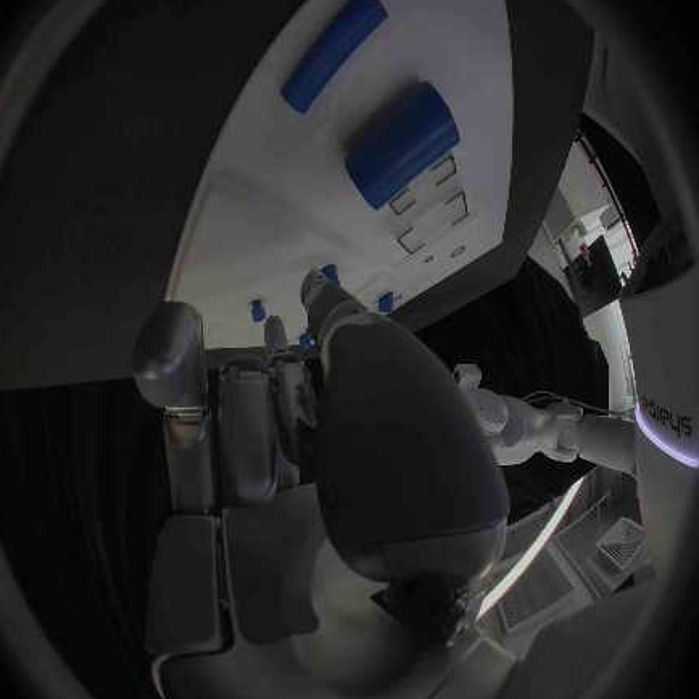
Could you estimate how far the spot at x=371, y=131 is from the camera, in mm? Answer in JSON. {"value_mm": 98}
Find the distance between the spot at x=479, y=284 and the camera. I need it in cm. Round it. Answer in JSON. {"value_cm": 51}
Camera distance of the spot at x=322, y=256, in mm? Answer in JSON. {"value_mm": 176}
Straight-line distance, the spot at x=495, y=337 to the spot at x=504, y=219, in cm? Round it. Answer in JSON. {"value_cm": 108}
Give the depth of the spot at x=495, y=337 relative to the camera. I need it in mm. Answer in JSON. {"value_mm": 1115}
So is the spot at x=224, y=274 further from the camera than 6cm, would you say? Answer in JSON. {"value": true}
